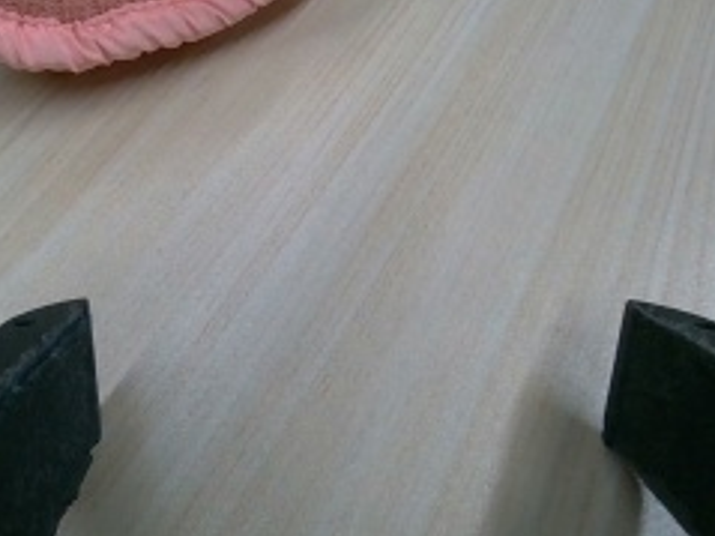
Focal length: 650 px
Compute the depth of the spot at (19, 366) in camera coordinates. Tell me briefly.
The spot at (19, 366) is at a depth of 66 mm.

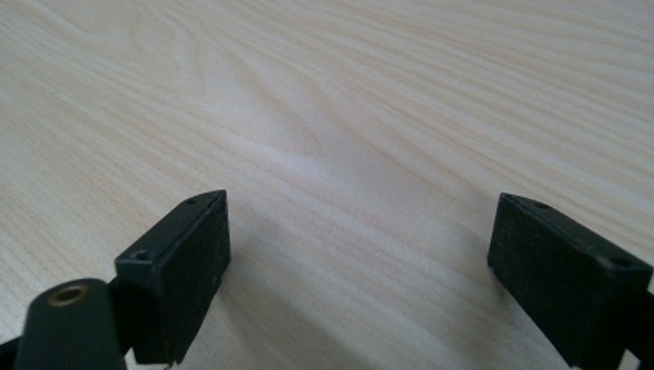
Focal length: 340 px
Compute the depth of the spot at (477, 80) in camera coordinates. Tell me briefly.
The spot at (477, 80) is at a depth of 140 mm.

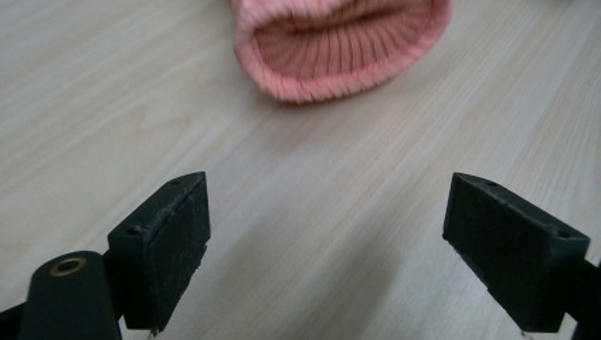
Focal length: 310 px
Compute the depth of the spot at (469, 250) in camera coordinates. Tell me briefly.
The spot at (469, 250) is at a depth of 84 mm.

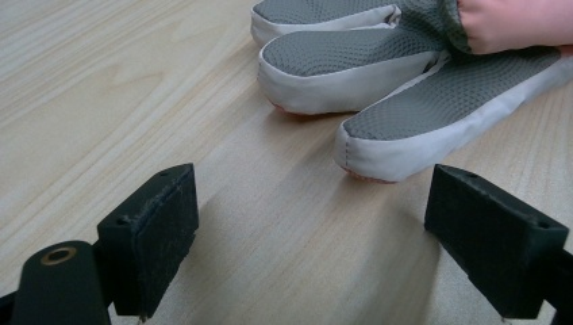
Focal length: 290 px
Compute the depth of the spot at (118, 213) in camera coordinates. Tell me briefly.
The spot at (118, 213) is at a depth of 63 mm.

